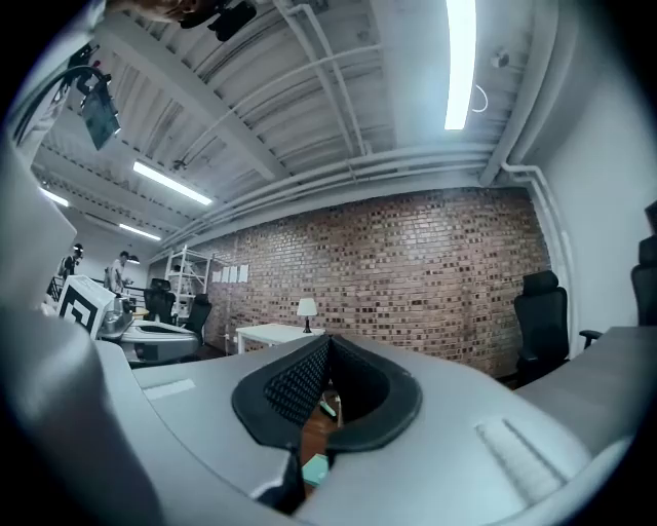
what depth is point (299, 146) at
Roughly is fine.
1.70 meters
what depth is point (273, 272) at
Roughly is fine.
2.13 meters
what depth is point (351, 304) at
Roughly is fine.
1.67 meters
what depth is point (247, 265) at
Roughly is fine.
2.36 meters
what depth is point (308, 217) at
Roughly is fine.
2.15 meters
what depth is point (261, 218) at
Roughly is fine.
2.48 meters
